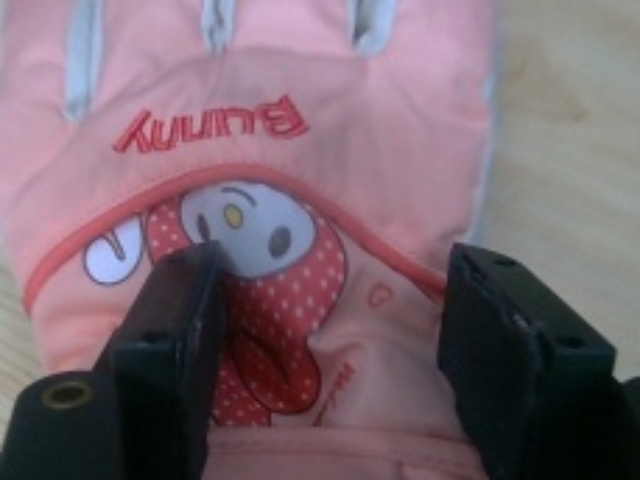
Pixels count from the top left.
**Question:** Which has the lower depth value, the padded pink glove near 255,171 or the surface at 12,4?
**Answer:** The padded pink glove near 255,171.

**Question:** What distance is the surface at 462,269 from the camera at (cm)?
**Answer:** 9.4 centimetres.

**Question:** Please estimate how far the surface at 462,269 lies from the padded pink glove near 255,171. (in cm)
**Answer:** 3.6 centimetres.

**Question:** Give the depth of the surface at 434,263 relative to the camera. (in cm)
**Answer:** 11.3 centimetres.

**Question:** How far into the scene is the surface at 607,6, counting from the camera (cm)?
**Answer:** 19.1 centimetres.

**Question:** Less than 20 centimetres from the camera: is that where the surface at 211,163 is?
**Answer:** Yep.

